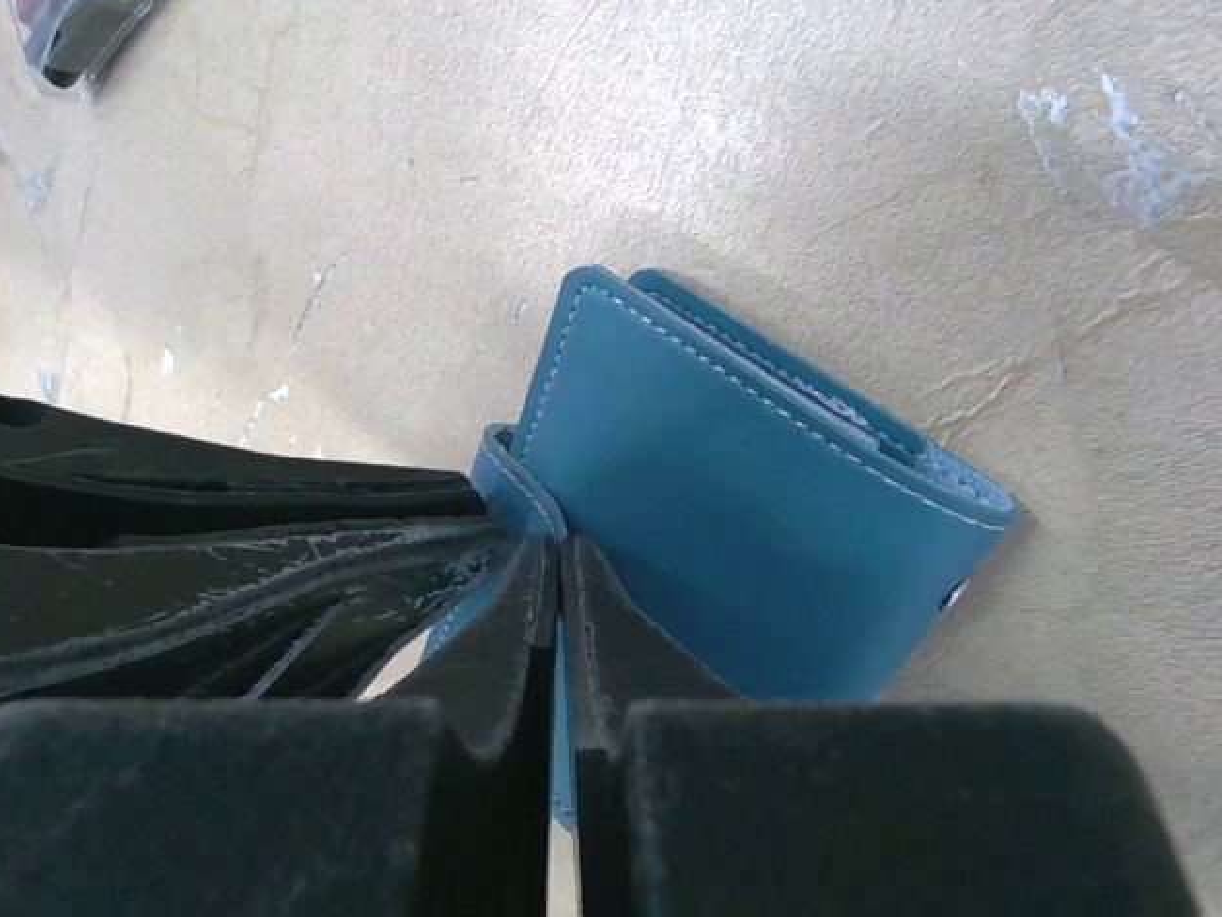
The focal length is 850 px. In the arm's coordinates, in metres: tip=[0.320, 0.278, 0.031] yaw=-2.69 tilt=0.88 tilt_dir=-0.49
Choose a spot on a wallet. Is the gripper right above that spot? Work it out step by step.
Wallet: pixel (791, 523)
Spot straight below the gripper: (628, 520)
Error right in the image ≈ 0.040 m
Error up in the image ≈ 0.011 m
Image right, in the arm's axes = (cos(yaw), sin(yaw)) = (cos(-2.69), sin(-2.69)) = (-0.900, -0.436)
Image up, in the arm's axes = (-sin(yaw), cos(yaw)) = (0.436, -0.900)
Move = error right · image right + error up · image up = 0.040 · (-0.900, -0.436) + 0.011 · (0.436, -0.900) = (-0.031, -0.027) m
Goal = tip + move = (0.320, 0.278) + (-0.031, -0.027) = (0.289, 0.251) m
Distance to move = √((-0.031)² + (-0.027)²) = 0.041 m
Lined up (within 0.02 m)? 0.041 ≥ 0.02, so no
